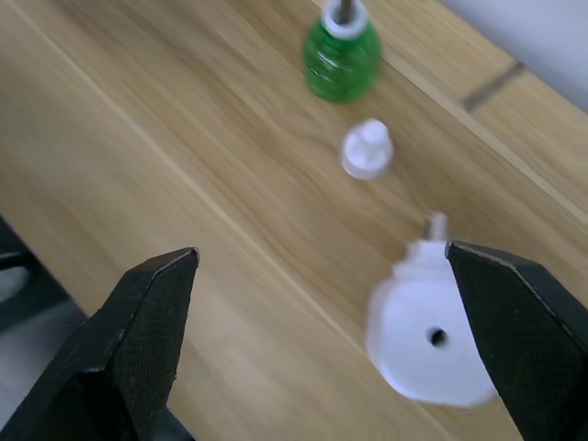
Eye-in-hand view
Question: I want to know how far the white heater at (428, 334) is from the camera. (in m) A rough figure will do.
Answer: 0.16 m

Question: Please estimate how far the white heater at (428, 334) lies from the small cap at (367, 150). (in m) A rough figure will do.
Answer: 0.10 m

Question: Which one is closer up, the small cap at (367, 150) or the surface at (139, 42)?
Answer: The small cap at (367, 150)

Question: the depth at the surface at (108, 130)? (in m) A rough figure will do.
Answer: 0.22 m

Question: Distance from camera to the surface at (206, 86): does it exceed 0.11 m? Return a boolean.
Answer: True

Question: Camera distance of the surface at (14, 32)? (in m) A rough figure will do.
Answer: 0.23 m

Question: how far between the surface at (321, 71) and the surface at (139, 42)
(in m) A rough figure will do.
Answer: 0.12 m

